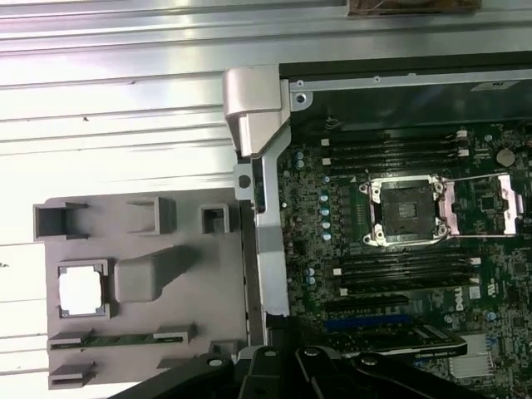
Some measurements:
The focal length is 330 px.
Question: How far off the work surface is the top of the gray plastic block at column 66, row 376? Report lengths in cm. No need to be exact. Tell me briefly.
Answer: It reaches 3 cm.

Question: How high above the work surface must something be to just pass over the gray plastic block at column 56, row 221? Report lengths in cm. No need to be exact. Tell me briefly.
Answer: Its top is 4 cm up.

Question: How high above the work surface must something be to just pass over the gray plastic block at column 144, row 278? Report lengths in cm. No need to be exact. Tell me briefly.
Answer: It reaches 15 cm.

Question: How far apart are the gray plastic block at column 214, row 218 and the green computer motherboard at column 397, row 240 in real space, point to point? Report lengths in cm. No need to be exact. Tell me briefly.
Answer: Best guess: 20 cm.

